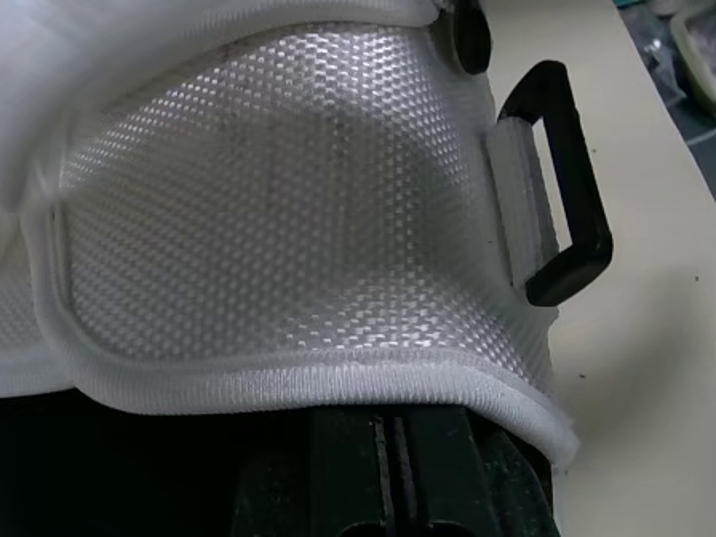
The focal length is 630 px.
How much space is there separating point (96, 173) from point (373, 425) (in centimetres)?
5.3

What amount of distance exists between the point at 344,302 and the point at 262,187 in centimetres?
1.9

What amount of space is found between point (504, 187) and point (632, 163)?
0.08 m

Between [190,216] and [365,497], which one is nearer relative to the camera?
[365,497]

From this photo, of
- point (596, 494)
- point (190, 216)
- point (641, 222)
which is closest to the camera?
point (190, 216)

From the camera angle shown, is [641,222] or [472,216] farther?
[641,222]

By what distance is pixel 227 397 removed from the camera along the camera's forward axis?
0.218 feet

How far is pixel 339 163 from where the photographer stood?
7.9cm

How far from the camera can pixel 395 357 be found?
0.07 meters

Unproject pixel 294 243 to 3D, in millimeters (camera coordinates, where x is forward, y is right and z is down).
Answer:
(75, -8, -3)

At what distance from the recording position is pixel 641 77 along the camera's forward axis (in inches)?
7.87

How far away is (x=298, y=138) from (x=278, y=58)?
0.45 inches

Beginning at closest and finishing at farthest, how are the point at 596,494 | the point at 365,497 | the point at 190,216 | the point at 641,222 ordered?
the point at 365,497 → the point at 190,216 → the point at 596,494 → the point at 641,222

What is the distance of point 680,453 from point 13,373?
0.385ft

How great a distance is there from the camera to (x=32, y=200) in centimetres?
9.1

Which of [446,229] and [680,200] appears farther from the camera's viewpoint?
[680,200]

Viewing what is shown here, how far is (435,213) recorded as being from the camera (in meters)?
0.08

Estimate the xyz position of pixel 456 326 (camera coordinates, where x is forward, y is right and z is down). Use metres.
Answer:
(0.074, 0.011, 0.007)

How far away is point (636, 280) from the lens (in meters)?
0.14

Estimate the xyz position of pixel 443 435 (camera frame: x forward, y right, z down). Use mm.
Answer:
(65, 9, 17)

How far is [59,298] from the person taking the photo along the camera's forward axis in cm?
8.3

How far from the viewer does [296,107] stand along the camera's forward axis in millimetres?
80

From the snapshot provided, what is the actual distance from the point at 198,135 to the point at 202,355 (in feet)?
0.10
